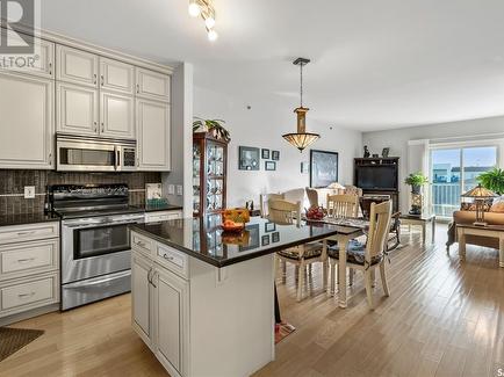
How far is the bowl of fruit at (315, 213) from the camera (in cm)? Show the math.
Opposite edges: (305, 213), (325, 213)
True span ≈ 22.6 cm
Span in the image = 325 - 305 = 20 px
Focal length ≈ 280 px
Depth = focal length · true span / span in the image = 280 · 22.6 / 20 = 316.4 cm
